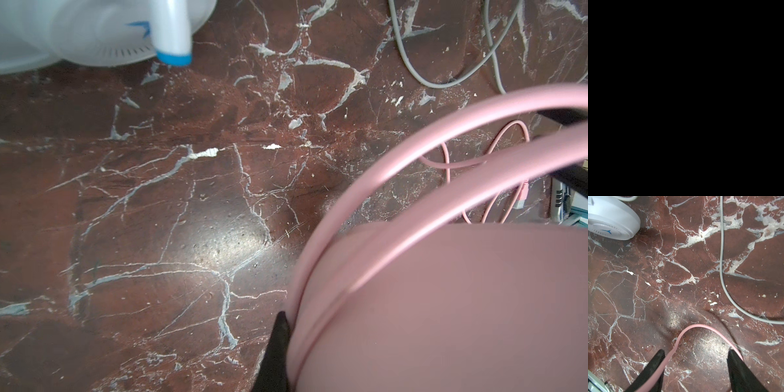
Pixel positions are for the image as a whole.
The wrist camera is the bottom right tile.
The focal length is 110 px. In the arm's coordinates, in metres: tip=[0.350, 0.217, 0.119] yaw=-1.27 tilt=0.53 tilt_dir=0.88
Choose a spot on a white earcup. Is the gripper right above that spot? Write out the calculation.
White earcup: at (600, 218)
Going straight down, the gripper lands at: (712, 320)
Gap right in the picture ≈ -0.149 m
Gap up in the picture ≈ 0.150 m
Picture right, in the arm's axes = (cos(yaw), sin(yaw)) = (cos(-1.27), sin(-1.27)) = (0.296, -0.955)
Picture up, in the arm's axes = (-sin(yaw), cos(yaw)) = (0.955, 0.296)
Move = gap right × picture right + gap up × picture up = -0.149 × (0.296, -0.955) + 0.150 × (0.955, 0.296) = (0.099, 0.187) m
Goal = tip + move = (0.350, 0.217) + (0.099, 0.187) = (0.449, 0.404) m
Length of the move = √(0.099² + 0.187²) = 0.212 m
Lined up (within 0.02 m)? 0.212 ≥ 0.02, so no
